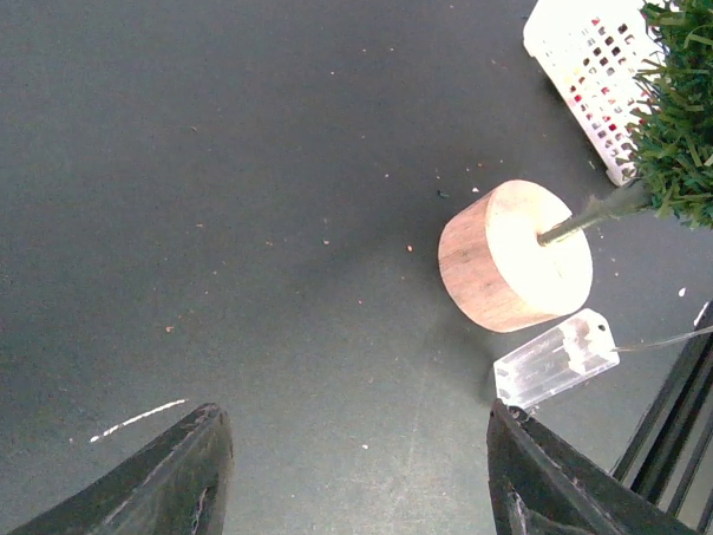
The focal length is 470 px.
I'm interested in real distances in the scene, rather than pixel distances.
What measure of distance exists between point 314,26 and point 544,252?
0.232 meters

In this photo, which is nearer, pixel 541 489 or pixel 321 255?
pixel 541 489

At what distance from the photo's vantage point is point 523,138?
16.24 inches

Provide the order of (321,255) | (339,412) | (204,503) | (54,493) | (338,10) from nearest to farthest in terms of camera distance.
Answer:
(204,503), (54,493), (339,412), (321,255), (338,10)

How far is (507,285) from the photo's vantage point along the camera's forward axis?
0.899ft

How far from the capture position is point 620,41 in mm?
377

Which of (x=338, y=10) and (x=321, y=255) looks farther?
(x=338, y=10)

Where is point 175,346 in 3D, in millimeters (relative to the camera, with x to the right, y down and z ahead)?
(-89, 39, 228)

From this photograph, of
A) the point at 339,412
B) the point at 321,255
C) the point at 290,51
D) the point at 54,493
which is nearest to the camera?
the point at 54,493

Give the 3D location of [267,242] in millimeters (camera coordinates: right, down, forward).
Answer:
(-51, -14, 268)

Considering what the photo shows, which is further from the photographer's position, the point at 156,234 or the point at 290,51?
the point at 290,51

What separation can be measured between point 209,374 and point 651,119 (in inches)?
9.19

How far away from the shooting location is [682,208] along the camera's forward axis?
214mm

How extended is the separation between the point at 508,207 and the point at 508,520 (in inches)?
9.35

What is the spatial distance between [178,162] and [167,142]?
0.54 inches

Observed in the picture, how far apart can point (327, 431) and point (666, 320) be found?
348 millimetres

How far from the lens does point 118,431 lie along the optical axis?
205 millimetres

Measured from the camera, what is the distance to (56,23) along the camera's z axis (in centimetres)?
25.6

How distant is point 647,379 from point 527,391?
0.577 feet

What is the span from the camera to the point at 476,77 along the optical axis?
41.1 centimetres

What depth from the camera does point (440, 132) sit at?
14.40 inches

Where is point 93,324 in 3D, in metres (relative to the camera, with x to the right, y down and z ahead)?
(-0.123, 0.026, 0.215)

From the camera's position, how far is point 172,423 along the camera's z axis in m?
0.216
